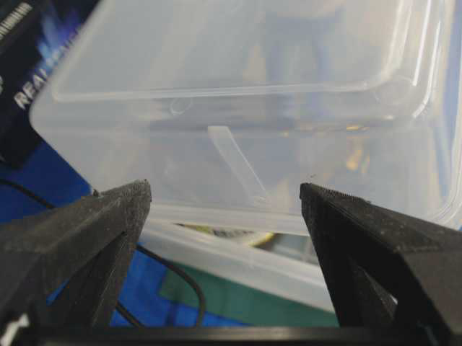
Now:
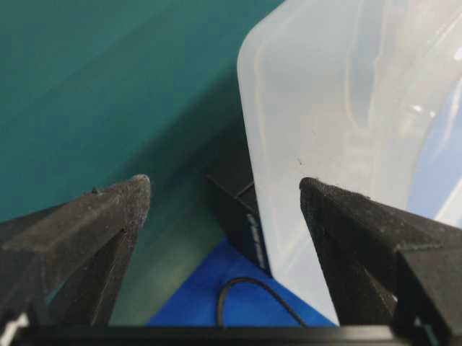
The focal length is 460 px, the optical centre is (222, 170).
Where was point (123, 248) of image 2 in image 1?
on the gripper
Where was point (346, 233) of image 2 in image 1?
on the gripper
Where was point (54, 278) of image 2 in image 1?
on the gripper
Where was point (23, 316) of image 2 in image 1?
on the gripper
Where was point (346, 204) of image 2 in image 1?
on the gripper
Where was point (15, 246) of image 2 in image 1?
on the gripper
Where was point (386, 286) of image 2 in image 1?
on the gripper
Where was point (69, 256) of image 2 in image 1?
on the gripper
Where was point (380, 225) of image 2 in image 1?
on the gripper
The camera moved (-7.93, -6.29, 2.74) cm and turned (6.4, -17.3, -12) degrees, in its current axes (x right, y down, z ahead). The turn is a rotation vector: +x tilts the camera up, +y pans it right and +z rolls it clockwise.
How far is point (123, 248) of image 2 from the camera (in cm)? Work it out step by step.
Same point in image 1: it moves with the camera, so can't triangulate
Depth ~ 14.2 cm
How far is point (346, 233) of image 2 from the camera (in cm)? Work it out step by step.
Same point in image 1: it moves with the camera, so can't triangulate
Depth ~ 12.2 cm
